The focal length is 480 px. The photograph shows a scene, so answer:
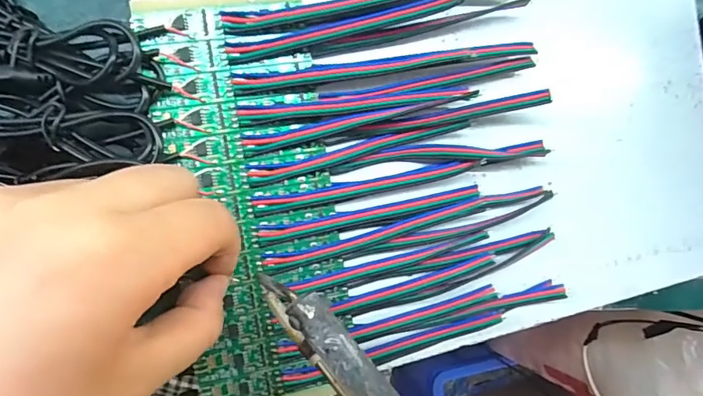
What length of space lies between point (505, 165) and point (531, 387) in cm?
77.8

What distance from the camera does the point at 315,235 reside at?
0.648 ft

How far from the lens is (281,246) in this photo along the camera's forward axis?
0.195 meters

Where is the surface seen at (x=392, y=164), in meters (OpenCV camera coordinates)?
(0.017, -0.014, 0.204)

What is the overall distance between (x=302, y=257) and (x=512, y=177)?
10.1 cm

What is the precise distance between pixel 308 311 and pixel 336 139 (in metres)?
0.074

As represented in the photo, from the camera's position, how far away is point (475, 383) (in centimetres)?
101.4

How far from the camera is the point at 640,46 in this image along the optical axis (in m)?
0.234

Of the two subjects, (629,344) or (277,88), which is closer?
(277,88)

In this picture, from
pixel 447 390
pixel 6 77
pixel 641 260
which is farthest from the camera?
pixel 447 390

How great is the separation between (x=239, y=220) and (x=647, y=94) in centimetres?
20.1

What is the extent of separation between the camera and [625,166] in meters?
0.237

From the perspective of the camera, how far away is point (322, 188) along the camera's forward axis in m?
0.198

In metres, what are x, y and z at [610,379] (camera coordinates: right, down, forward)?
(0.300, 0.211, 0.559)

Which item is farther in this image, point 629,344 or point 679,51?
point 629,344

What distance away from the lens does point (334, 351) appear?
0.156m

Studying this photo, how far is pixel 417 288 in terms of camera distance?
8.16 inches

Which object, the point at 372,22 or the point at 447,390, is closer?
the point at 372,22

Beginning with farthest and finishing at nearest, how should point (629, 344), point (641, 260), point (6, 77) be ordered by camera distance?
point (629, 344) → point (641, 260) → point (6, 77)

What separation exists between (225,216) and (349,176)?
6.4cm

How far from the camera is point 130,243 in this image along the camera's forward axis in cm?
11.8

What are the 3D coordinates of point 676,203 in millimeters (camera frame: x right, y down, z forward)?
(158, 3, 238)
